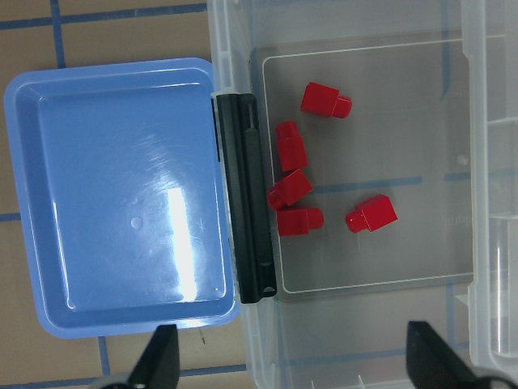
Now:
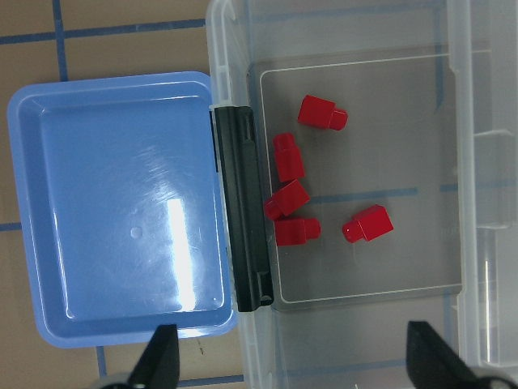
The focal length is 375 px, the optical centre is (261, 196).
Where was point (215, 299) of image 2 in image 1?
[217, 289]
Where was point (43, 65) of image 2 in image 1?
[39, 51]
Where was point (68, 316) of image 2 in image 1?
[69, 306]
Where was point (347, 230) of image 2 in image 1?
[350, 220]
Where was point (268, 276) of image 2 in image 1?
[271, 267]
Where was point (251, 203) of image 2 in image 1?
[254, 193]
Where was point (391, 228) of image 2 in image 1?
[395, 218]
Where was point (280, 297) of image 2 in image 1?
[282, 287]
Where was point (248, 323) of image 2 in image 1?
[251, 315]
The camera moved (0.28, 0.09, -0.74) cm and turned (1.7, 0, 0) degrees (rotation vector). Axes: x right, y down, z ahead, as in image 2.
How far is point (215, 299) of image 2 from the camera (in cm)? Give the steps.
In image 1: (217, 289)
Lens distortion: small
Corrected for the turn = (217, 289) rotated by (-1.7, 0, 0) degrees = (217, 301)
Parallax in x = 217 - 215 = 2 px, too small to triangulate
Depth by eye ≈ 50.8 cm
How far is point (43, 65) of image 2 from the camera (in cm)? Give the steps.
In image 1: (39, 51)
Lens distortion: small
Corrected for the turn = (39, 51) rotated by (-1.7, 0, 0) degrees = (41, 64)
Parallax in x = 41 - 43 = -2 px, too small to triangulate
Depth by eye ≈ 48.0 cm
